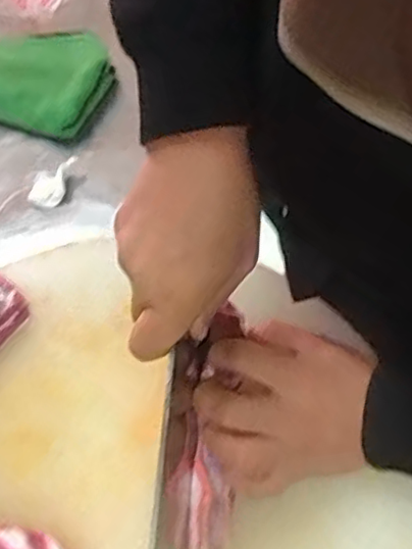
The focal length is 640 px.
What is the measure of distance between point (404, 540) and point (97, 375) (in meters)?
0.25

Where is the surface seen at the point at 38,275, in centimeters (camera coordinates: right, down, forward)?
(-14.4, -0.1, 55.0)

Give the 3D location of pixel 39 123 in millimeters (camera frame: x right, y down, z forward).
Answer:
(-182, -165, 681)

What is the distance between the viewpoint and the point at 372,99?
27.1cm

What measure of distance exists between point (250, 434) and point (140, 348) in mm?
94

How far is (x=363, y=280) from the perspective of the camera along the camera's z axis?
437 millimetres

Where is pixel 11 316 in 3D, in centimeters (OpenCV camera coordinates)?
(-15.7, 3.3, 52.1)

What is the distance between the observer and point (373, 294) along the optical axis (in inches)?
17.15

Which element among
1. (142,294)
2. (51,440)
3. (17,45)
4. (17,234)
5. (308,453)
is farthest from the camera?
(17,45)

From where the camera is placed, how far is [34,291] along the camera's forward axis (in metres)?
0.54

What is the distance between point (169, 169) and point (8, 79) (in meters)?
0.44

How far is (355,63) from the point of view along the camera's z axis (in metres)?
0.27

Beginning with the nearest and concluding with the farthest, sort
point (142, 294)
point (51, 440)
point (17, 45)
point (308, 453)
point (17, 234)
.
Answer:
point (142, 294) < point (308, 453) < point (51, 440) < point (17, 234) < point (17, 45)

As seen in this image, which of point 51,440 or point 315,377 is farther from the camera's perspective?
point 51,440

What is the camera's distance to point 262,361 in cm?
41.9

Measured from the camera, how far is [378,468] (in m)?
0.45

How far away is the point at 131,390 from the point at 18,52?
44.9cm

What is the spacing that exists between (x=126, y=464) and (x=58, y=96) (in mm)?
412

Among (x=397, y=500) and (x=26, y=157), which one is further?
(x=26, y=157)

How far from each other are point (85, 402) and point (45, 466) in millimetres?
52

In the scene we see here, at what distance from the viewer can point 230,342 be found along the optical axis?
0.43 metres

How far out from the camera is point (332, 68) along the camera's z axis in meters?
0.28

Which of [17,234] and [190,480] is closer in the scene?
[190,480]
